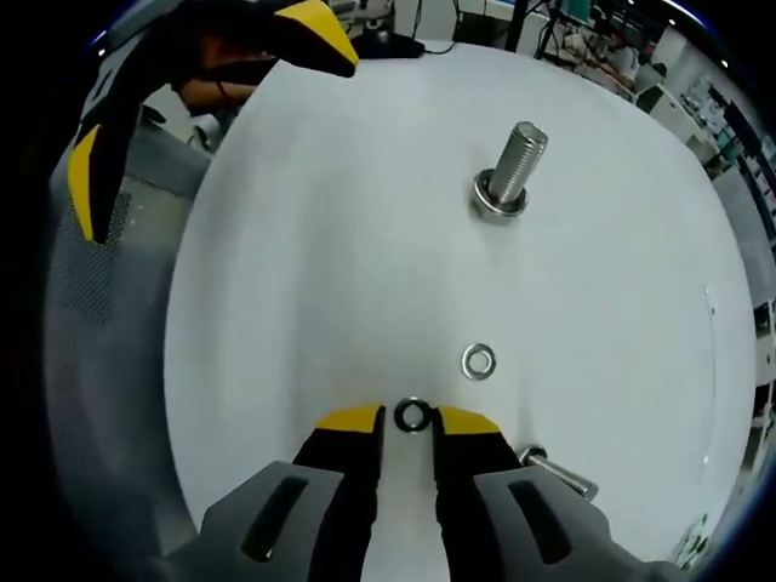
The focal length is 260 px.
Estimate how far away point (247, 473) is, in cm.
10.9
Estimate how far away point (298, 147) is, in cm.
17.4
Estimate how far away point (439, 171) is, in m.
0.163
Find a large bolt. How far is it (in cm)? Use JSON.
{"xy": [500, 197], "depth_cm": 13.4}
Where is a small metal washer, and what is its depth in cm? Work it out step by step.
Pixel: (478, 348)
Opposite edges: (478, 343), (478, 380)
Size in pixels = 380 - 343 = 37 px
Physical size: about 1.9 cm
Distance from the camera = focal length * physical size / size in pixels = 260 * 1.9 / 37 = 13.4 cm
